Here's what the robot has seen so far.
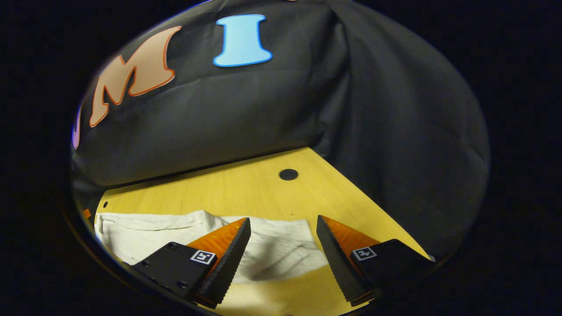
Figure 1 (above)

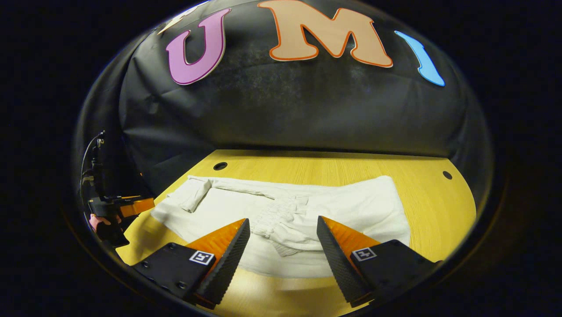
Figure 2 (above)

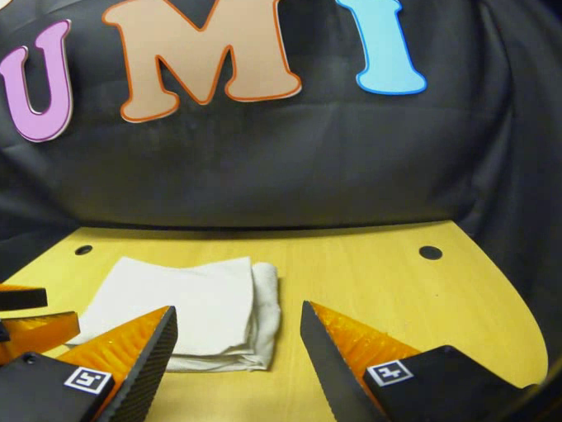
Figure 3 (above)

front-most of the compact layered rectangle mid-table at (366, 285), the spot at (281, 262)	The compact layered rectangle mid-table at (366, 285)
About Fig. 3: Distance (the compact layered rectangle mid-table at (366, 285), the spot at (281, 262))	0.175 metres
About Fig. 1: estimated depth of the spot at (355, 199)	0.296 metres
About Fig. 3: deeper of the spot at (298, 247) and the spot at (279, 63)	The spot at (298, 247)
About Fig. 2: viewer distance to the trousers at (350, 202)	0.225 metres
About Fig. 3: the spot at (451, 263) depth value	0.456 metres
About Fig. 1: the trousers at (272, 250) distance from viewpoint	0.192 metres
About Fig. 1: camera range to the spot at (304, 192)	0.333 metres
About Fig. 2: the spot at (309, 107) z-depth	0.344 metres
